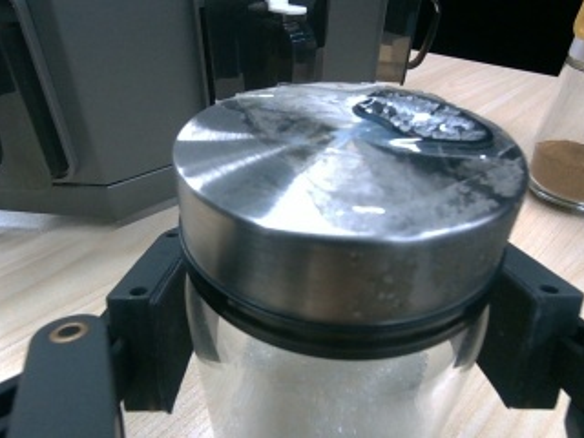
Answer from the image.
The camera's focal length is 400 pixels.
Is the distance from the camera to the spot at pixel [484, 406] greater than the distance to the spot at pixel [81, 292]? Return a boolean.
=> False
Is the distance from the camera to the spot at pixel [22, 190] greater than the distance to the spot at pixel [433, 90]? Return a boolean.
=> False
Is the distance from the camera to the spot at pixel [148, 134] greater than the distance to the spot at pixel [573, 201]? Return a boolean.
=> False
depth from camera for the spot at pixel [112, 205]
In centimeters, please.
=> 20.2 centimeters
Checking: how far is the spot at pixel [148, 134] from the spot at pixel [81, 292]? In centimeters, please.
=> 8.2 centimeters
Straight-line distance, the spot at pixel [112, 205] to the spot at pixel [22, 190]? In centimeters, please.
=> 4.4 centimeters
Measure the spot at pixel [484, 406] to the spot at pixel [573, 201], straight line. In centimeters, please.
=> 15.9 centimeters
